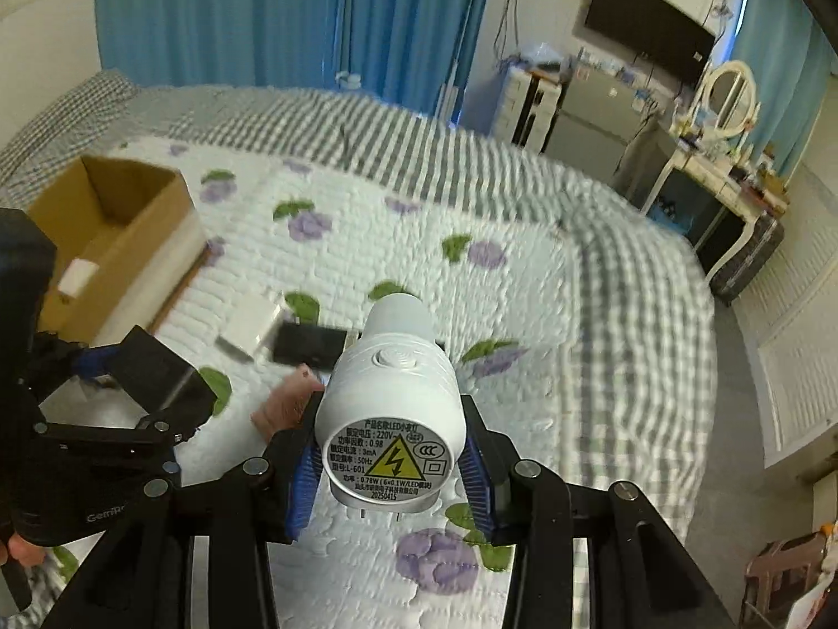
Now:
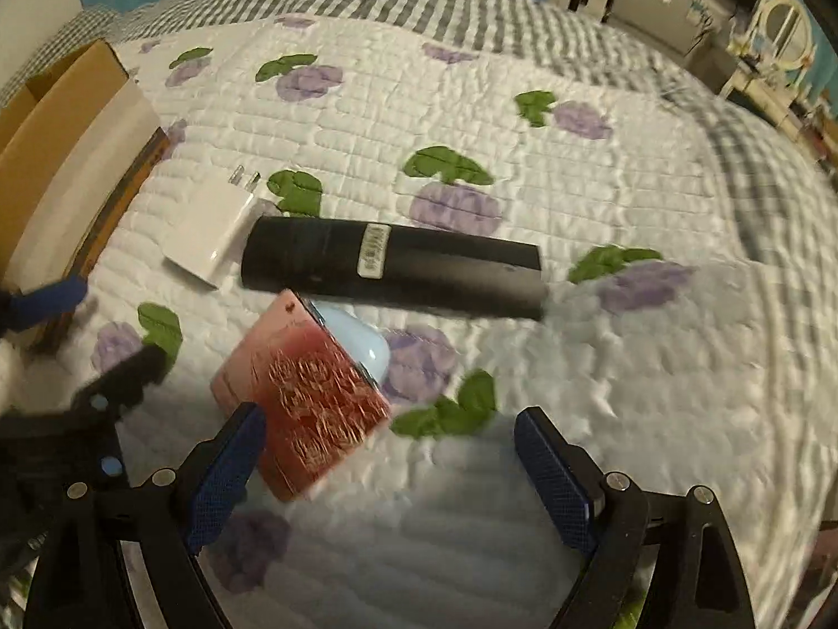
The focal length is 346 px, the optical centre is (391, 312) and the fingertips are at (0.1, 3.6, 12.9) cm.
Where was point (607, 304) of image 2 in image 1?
[475, 373]
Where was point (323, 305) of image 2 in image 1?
[321, 373]
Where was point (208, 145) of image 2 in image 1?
[243, 264]
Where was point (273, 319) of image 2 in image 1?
[295, 381]
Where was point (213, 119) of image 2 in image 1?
[244, 244]
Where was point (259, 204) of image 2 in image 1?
[281, 312]
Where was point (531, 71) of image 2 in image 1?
[457, 217]
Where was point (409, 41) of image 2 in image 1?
[376, 195]
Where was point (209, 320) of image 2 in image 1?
[249, 380]
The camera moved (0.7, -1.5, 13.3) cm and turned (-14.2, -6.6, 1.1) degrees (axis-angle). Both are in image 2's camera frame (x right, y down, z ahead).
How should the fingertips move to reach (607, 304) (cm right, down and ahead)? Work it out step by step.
In image 1: (475, 373)
Lens distortion: too large to triangulate
Depth ~ 12.3 cm
Right of the camera ~ 8.9 cm
Down from the camera ~ -0.3 cm
From the fingertips = (right, down, depth) - fingertips = (8.9, -0.3, 12.3) - (0.1, 3.6, 12.9) = (8.8, -3.9, -0.6) cm
Between the fingers? no
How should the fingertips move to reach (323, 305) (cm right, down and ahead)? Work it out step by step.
In image 1: (321, 373)
Lens distortion: small
With the camera's turn undone = (321, 373) rotated by (14.2, 6.6, -1.1) degrees = (363, 287)
Shift in x = 363 - 323 = 40 px
Pixels from centre = 363 - 391 = -28 px
Depth = (focal length * move right - pixels from centre * move ahead) / shift = (346 * 0.7 - (-28) * 13.3) / 40 = (242.2 - (-372.4)) / 40 = 614.6 / 40 = 15.4 cm
Right of the camera = (x - centre x) * depth / focal length = (323 - 391) * 15.4 / 346 = -3.0 cm
Down from the camera = (y - centre y) * depth / focal length = (305 - 312) * 15.4 / 346 = -0.3 cm
From the fingertips = (right, down, depth) - fingertips = (-3.0, -0.3, 15.4) - (0.1, 3.6, 12.9) = (-3.1, -3.9, 2.5) cm
Between the fingers? no
